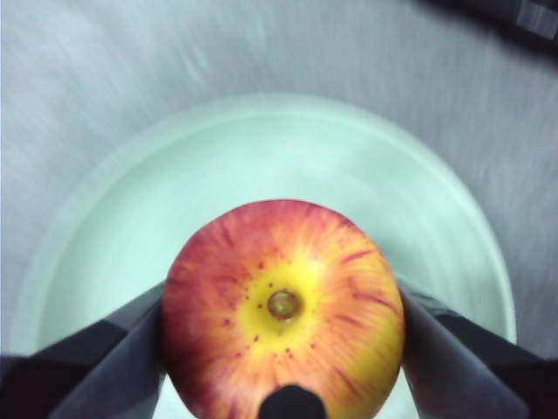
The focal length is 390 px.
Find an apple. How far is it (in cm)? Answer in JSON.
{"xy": [282, 296], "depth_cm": 9.8}
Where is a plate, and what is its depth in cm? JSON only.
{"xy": [223, 154], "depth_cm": 22.4}
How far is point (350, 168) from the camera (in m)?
0.210
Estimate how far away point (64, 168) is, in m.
0.234
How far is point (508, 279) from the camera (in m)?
0.181
